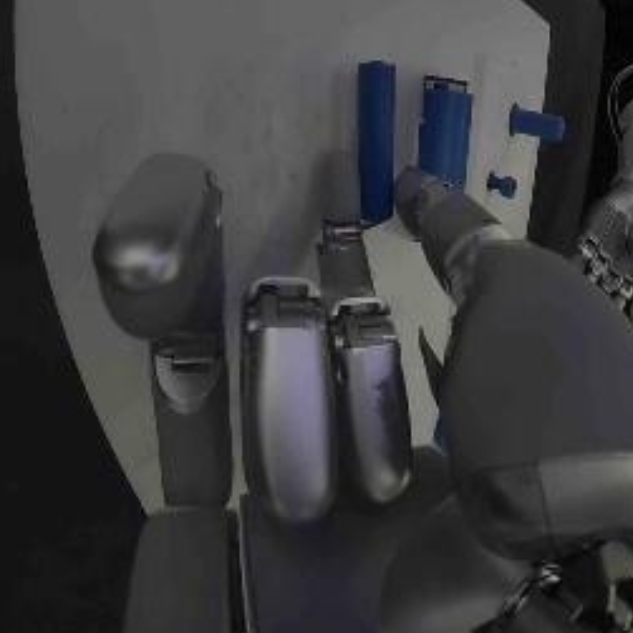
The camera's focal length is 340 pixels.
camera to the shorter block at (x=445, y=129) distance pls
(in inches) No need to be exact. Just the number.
5
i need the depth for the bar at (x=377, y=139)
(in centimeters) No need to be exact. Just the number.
13
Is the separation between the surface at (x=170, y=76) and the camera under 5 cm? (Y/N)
N.
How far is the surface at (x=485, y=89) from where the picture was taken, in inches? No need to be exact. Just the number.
7
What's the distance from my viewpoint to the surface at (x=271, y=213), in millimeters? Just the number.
129
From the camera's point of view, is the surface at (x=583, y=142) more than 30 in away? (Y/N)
N.
